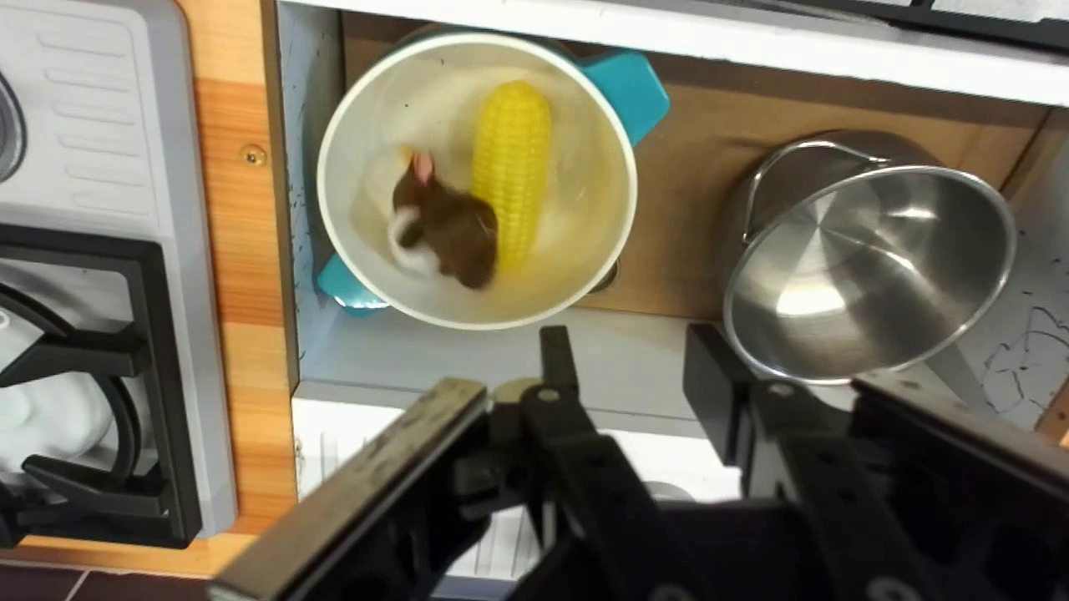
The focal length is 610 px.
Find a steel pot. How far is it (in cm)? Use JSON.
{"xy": [870, 240], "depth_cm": 29.6}
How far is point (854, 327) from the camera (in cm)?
30.6
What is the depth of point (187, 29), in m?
0.180
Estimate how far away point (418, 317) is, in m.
0.257
